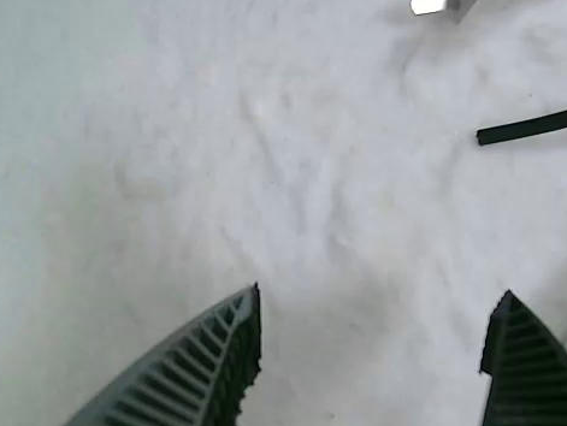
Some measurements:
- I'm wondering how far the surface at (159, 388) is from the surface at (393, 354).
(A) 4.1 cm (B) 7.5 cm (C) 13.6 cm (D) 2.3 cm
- (B)
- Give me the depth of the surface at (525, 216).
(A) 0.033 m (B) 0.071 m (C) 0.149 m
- (C)
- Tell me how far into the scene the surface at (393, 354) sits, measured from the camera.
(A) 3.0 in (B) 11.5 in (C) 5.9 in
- (C)
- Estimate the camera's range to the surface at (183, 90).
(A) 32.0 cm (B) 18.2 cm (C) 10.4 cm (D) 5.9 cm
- (B)
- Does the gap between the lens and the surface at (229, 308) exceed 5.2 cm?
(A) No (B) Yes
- (B)
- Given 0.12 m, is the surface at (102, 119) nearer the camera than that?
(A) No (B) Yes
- (A)
